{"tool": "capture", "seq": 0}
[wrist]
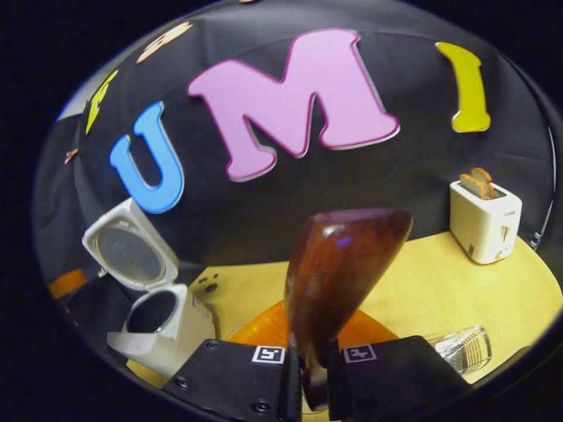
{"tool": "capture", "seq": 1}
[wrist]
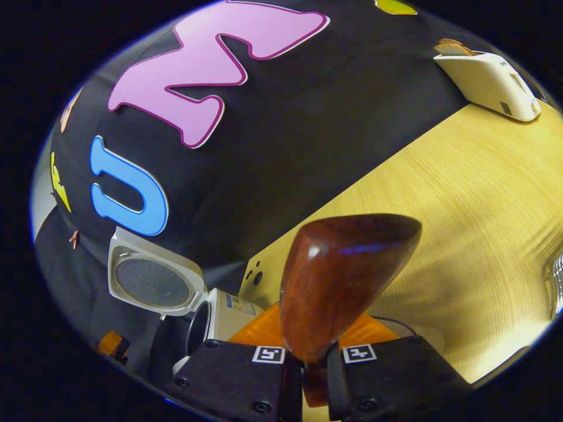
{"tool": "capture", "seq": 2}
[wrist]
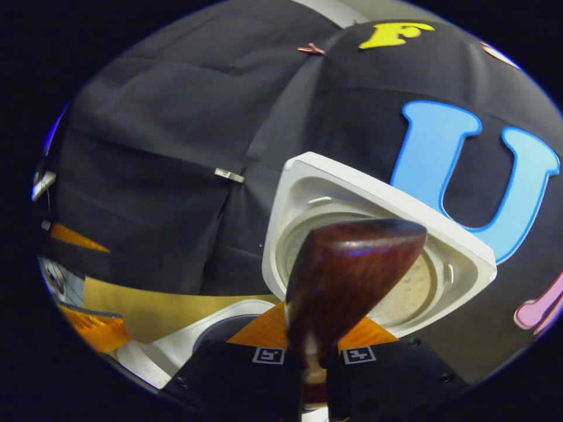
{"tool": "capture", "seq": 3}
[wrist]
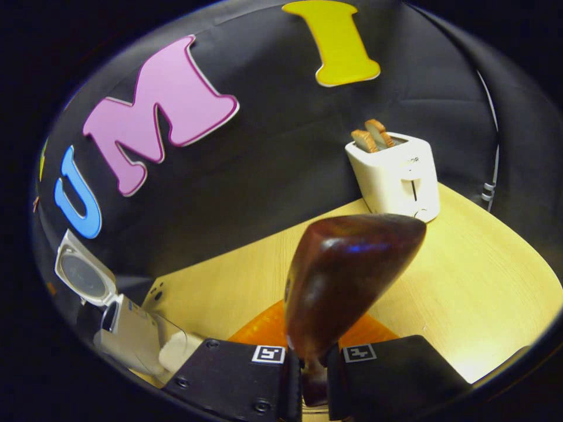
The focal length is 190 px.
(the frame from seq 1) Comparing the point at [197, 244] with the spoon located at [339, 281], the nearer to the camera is the spoon located at [339, 281].
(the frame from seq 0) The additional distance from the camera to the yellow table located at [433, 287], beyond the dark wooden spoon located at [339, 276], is 0.207 m.
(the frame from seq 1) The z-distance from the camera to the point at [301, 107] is 0.260 m.
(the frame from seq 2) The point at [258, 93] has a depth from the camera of 0.334 m.
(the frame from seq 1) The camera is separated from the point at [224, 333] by 0.210 m.
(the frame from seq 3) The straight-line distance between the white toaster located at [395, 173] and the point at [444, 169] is 0.297 m.
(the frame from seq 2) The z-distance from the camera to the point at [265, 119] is 0.342 m.
